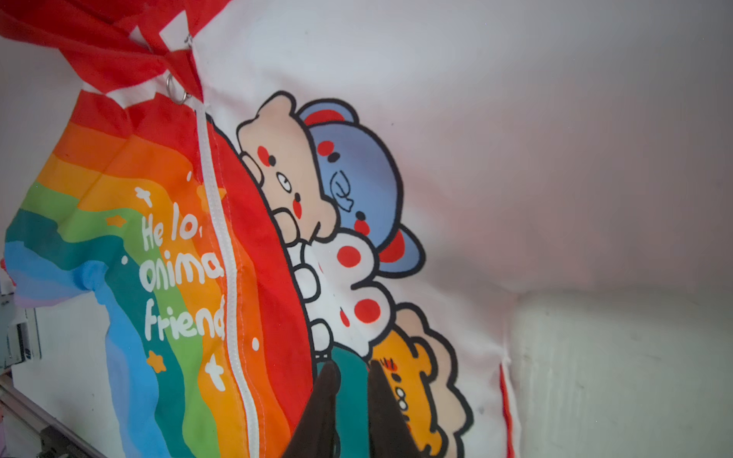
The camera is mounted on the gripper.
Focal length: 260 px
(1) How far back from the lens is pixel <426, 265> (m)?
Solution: Approximately 0.142 metres.
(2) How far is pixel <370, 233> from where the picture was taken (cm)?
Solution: Approximately 14.9 centimetres.
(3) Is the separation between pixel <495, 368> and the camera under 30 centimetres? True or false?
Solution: True.
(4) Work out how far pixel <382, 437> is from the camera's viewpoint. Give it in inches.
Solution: Approximately 2.5 inches.
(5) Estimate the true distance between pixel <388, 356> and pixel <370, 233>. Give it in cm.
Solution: Approximately 7.0 centimetres.
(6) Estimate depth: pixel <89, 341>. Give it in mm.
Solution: Approximately 298 millimetres.
